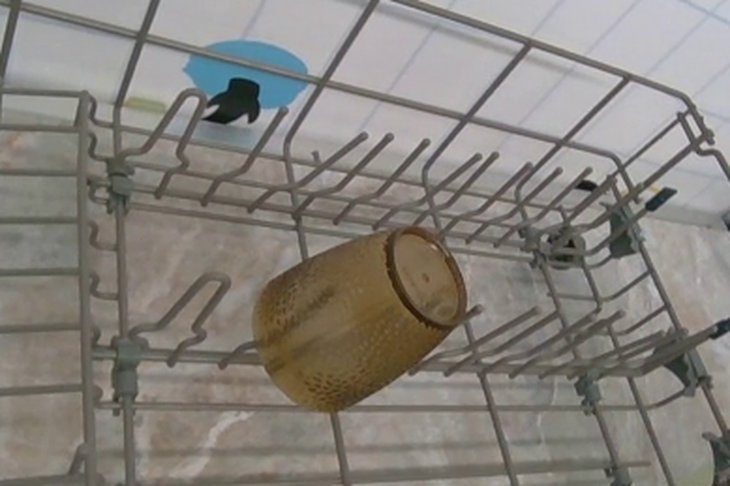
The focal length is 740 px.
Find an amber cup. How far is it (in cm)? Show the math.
Position in the image: (348, 318)
Edges: (267, 367), (455, 262)
Span in the image = √((455 - 267)² + (367 - 262)²) = 215 px
True span ≈ 9.7 cm
Distance from the camera = focal length × true span / span in the image = 740 × 9.7 / 215 = 33.4 cm
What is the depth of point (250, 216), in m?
0.49
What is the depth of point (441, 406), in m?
0.47
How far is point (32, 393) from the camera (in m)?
0.35
